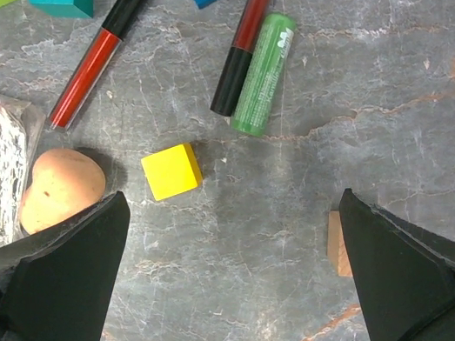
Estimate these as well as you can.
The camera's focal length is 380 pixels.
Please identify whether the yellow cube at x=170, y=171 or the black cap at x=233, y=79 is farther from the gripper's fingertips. The black cap
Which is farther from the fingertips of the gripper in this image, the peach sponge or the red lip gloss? The red lip gloss
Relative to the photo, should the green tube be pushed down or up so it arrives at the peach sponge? Down
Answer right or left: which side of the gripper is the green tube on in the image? Right
